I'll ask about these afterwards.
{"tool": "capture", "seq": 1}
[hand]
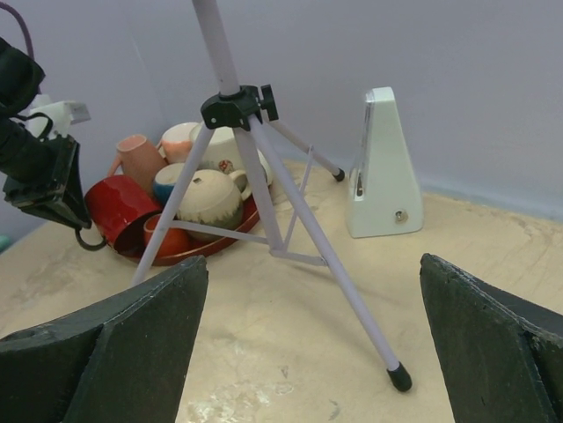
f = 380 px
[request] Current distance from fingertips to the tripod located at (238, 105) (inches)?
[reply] approx. 9.7 inches
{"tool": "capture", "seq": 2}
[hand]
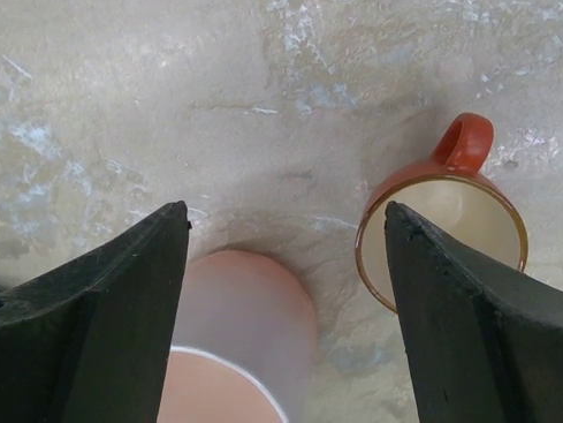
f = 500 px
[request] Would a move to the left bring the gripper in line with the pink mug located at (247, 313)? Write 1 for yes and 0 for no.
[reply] 1
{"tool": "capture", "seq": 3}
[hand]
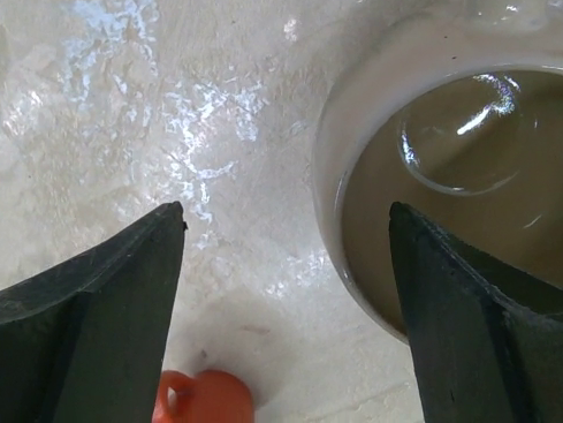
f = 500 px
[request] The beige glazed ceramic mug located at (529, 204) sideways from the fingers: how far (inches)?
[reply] 3.4 inches to the right
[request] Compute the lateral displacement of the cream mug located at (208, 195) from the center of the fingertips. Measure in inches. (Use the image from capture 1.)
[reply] 5.8 inches to the left
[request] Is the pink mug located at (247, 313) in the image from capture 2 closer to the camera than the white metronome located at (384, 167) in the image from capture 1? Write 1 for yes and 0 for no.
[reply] 1
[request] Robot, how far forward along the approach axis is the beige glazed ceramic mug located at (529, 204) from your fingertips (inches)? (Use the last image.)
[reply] approx. 0.9 inches
